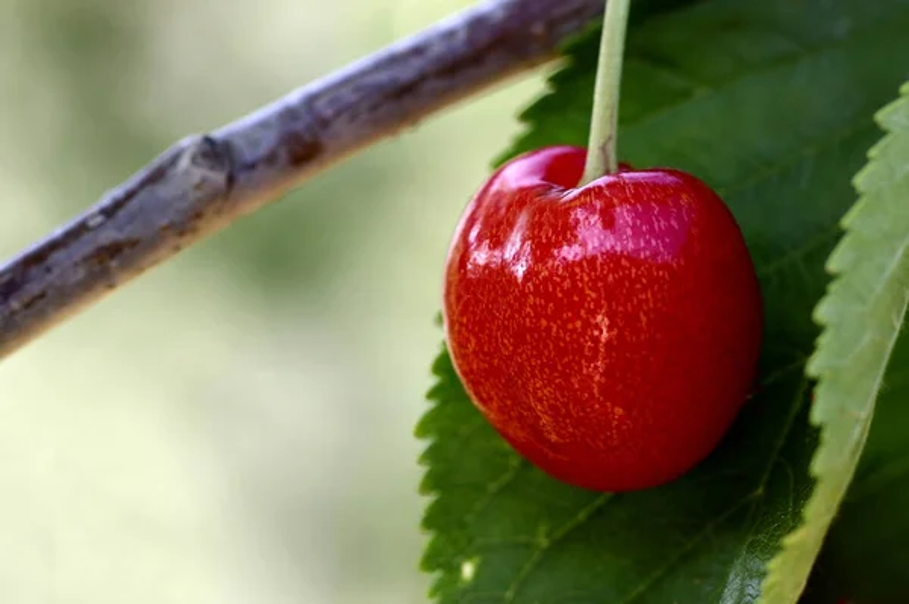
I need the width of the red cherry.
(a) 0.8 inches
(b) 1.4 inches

a

